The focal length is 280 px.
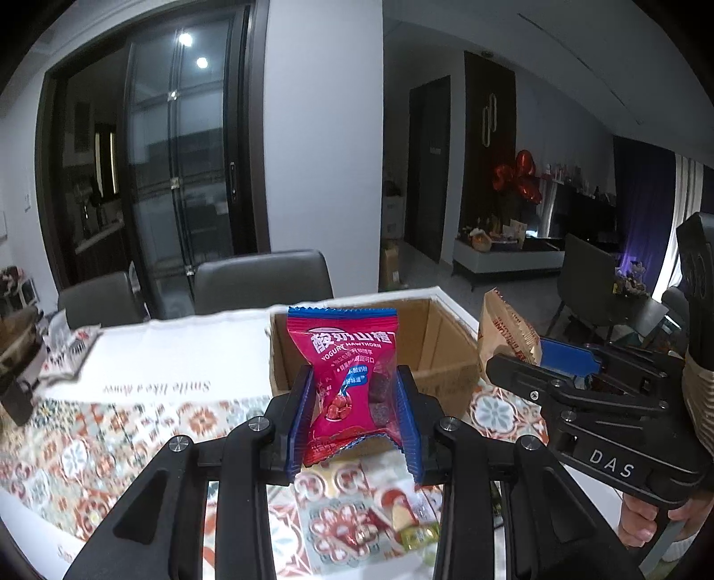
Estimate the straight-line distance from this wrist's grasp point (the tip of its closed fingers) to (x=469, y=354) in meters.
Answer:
0.229

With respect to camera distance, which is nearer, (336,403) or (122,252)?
(336,403)

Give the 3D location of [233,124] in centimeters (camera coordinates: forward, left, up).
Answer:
(105.6, 59.6, 88.7)

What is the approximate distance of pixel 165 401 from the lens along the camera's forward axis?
1.244 ft

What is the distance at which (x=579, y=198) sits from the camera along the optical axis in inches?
97.46

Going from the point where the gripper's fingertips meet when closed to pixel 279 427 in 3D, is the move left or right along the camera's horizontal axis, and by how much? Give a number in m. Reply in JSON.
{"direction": "left", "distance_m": 0.023}

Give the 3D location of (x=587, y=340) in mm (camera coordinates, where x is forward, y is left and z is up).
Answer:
(1476, -1737, -276)

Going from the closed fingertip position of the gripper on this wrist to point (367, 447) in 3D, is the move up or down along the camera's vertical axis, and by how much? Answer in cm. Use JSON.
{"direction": "down", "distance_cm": 14.4}

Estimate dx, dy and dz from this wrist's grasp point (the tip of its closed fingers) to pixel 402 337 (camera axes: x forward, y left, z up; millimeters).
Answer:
(285, -76, -17)

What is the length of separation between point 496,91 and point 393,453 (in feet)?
9.564

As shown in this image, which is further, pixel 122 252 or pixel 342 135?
pixel 122 252

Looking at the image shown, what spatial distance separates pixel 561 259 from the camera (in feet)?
8.125

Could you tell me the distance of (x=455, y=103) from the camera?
1980 mm

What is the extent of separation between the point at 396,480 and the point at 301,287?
0.532 m

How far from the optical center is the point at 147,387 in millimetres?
401

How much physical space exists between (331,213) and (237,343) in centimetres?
98.1

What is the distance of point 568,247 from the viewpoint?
113.5 centimetres

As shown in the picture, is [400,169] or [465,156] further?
[400,169]

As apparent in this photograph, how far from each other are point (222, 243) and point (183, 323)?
3.002 feet

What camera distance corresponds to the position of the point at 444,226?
270.8cm

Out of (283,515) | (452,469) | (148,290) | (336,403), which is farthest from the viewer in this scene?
(148,290)

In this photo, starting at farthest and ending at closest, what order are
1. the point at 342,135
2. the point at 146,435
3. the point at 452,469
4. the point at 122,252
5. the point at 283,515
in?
the point at 122,252 → the point at 342,135 → the point at 146,435 → the point at 283,515 → the point at 452,469

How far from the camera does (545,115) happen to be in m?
1.959

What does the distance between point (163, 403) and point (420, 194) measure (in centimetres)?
338.1

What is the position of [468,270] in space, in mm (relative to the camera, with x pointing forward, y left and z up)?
(2409, -1080, 312)

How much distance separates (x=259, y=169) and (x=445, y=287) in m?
1.880

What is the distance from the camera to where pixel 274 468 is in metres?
0.062
